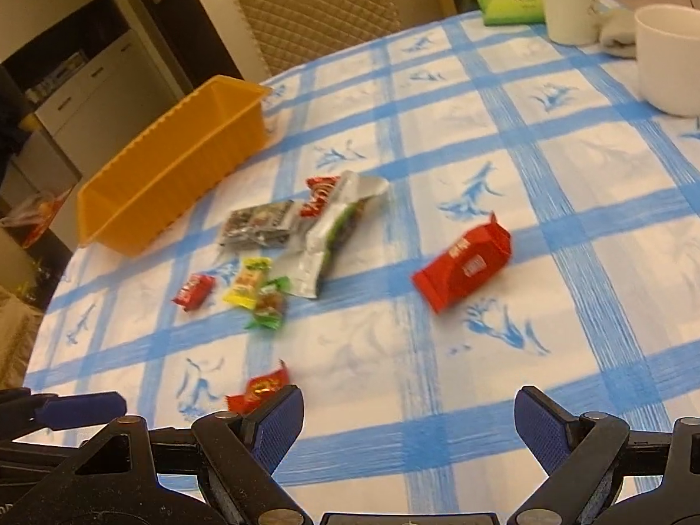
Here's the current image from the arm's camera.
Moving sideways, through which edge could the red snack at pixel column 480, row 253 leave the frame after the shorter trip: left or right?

Right

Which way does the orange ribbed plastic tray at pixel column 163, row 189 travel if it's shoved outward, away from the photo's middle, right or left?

Left

